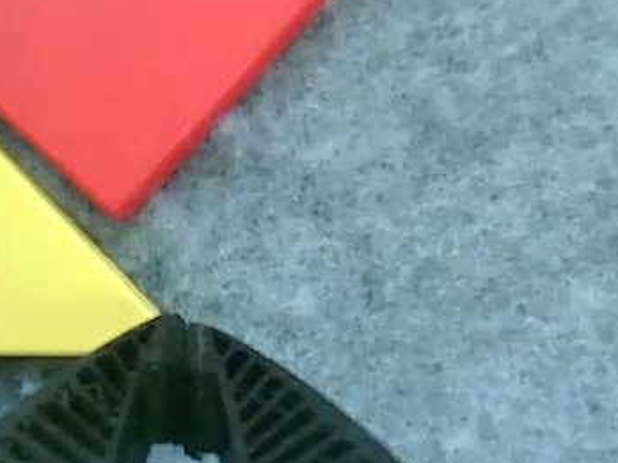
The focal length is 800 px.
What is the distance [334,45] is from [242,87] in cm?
1.9

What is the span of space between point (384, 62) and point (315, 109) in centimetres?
1.5

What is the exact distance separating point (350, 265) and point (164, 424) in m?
0.04

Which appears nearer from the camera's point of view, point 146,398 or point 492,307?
point 146,398

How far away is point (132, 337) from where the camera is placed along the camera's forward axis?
4.47 inches

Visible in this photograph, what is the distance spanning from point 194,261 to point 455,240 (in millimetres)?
45

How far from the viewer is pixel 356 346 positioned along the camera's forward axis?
13.7 cm

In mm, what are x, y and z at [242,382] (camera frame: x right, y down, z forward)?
(-9, 21, 110)

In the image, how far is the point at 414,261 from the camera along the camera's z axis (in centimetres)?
13.8

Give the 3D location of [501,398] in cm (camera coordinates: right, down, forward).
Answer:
(3.1, 2.7, 13.6)

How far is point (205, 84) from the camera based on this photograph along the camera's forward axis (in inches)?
5.24

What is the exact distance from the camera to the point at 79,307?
12.8cm

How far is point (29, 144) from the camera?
139 mm

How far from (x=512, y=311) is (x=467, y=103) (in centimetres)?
3.6

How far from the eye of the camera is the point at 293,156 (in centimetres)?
14.0

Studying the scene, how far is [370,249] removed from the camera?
0.14 metres

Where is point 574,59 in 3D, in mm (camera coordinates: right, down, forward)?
(46, -30, 142)

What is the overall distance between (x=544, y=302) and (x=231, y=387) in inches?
2.29

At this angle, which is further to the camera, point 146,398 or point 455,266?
point 455,266

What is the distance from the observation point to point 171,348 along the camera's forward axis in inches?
4.48

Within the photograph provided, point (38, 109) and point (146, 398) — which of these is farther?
point (38, 109)
